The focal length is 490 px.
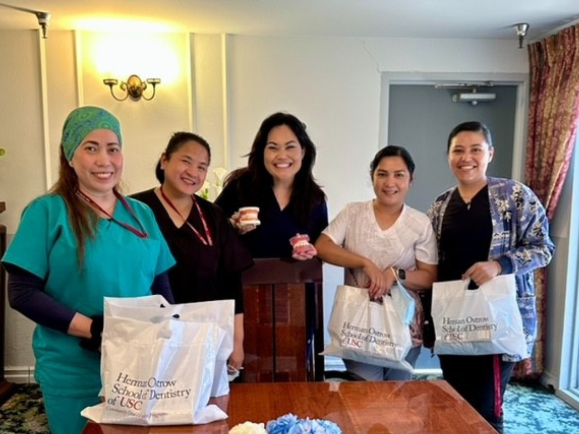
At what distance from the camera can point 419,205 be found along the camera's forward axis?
345 centimetres

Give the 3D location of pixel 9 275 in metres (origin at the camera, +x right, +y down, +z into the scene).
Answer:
(-0.69, 0.14, 1.20)

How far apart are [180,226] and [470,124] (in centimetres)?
122

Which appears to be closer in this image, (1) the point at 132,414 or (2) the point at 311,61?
(1) the point at 132,414

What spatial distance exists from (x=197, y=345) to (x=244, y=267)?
0.58 meters

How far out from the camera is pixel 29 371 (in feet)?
10.5

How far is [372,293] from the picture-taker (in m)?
1.63

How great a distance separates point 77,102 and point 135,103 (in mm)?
354

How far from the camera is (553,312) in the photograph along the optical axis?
3.06 meters

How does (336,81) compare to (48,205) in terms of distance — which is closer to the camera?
(48,205)

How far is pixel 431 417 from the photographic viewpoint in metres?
1.18

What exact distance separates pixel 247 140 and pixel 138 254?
2012 millimetres

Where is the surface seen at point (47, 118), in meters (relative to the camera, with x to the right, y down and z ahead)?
(-1.52, -0.62, 3.06)

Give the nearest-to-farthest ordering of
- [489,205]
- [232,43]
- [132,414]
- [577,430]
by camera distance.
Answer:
[132,414]
[489,205]
[577,430]
[232,43]

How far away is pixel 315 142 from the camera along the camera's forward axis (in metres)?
3.24

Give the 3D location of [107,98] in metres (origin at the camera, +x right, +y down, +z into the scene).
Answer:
(-1.14, -0.74, 3.08)

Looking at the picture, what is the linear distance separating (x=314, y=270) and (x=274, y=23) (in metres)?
1.77

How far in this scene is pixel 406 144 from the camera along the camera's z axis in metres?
3.36

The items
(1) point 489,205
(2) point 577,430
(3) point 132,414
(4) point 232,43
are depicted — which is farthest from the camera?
(4) point 232,43

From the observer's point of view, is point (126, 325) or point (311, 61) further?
point (311, 61)

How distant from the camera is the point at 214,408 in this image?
3.69 ft

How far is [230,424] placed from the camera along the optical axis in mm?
1117

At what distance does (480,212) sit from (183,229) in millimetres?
1146
